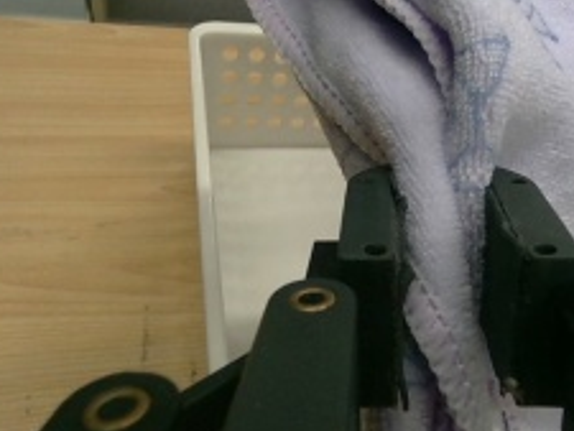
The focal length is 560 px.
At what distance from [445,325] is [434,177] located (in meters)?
0.025

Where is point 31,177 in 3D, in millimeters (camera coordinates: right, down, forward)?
(-137, -22, 329)

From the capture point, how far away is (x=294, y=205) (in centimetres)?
33.5

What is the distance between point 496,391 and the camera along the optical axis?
9.6 centimetres

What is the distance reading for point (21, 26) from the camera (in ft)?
1.401

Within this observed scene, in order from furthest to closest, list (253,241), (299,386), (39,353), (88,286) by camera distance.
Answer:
(253,241), (88,286), (39,353), (299,386)

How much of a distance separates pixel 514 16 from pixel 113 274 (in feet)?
0.787

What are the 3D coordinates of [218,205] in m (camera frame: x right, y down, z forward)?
(-0.038, -0.006, 0.328)

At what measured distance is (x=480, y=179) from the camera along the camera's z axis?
95 mm

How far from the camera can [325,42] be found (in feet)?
0.347

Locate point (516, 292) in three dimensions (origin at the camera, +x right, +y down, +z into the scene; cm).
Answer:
(3.3, 1.1, 7.7)

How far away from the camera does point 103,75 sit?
40.2cm

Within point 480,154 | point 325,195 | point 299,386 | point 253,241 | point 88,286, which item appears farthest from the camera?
point 325,195

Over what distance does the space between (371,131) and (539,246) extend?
0.040 m

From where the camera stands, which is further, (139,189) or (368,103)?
(139,189)

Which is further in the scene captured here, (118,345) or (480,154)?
(118,345)

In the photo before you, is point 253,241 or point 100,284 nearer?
point 100,284

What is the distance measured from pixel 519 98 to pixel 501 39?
0.043ft

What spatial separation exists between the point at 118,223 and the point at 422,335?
0.819 ft

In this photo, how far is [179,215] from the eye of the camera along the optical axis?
32.2 cm

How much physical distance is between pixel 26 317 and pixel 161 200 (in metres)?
0.091

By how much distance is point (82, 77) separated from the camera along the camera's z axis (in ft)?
1.297

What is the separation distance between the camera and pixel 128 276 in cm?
29.1
